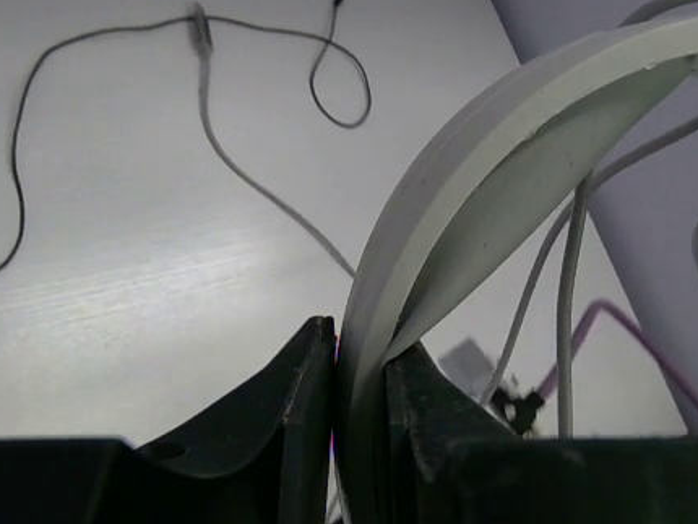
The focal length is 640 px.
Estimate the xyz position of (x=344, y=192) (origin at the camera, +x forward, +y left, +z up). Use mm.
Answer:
(620, 3, 68)

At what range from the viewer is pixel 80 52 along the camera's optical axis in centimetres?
53.6

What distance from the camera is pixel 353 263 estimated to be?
59.6 centimetres

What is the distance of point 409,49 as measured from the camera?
73.4 centimetres

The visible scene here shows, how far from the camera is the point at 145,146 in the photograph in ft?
1.758

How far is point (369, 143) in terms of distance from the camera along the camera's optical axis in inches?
25.79

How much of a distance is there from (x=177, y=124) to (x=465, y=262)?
48.3 centimetres

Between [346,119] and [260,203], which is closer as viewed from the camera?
[260,203]

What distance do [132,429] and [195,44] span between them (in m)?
0.347

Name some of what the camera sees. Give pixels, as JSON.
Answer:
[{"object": "thin grey cable", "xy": [203, 75]}]

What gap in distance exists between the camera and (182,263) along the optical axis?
518 millimetres

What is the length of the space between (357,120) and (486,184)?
55.4cm

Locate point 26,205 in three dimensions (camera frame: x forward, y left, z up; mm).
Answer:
(476, 236, 42)

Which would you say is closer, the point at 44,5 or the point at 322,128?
the point at 44,5

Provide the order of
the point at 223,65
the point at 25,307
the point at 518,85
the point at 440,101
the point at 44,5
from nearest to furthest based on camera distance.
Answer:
the point at 518,85 → the point at 25,307 → the point at 44,5 → the point at 223,65 → the point at 440,101

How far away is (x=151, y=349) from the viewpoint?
48.4 cm

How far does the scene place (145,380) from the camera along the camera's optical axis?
474 millimetres

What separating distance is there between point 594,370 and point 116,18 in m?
0.605
